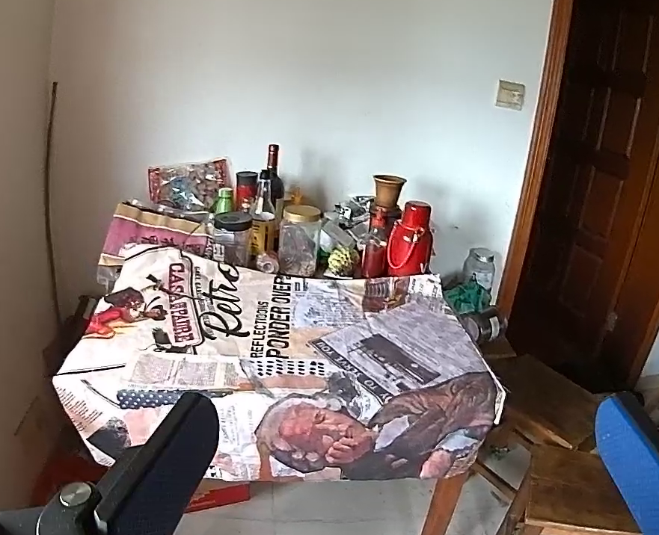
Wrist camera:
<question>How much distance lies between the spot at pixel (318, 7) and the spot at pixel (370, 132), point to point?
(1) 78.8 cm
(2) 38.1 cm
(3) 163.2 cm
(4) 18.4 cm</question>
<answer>(2) 38.1 cm</answer>
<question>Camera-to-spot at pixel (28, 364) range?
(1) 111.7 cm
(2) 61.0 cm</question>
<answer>(1) 111.7 cm</answer>
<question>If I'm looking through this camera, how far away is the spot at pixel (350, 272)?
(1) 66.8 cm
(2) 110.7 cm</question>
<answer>(2) 110.7 cm</answer>
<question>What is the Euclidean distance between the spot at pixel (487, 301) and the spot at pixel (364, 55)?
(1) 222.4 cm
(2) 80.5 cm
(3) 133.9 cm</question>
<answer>(2) 80.5 cm</answer>
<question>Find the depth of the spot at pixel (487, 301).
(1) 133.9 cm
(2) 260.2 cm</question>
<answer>(1) 133.9 cm</answer>
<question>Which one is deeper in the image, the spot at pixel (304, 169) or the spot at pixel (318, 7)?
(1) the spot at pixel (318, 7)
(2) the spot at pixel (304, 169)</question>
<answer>(2) the spot at pixel (304, 169)</answer>
